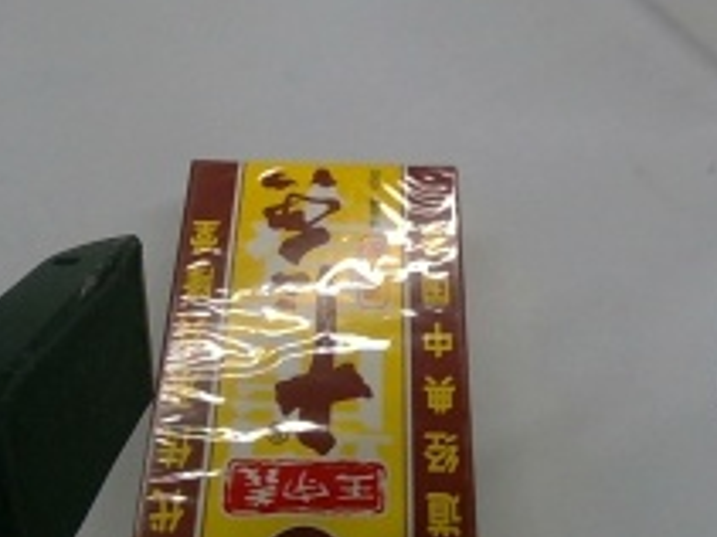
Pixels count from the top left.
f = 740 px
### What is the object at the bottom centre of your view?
A yellow and maroon box

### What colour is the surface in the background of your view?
Light grey or white

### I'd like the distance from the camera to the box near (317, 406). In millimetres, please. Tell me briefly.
It's about 140 millimeters away.

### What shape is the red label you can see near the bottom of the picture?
The red label is a wide rectangle.

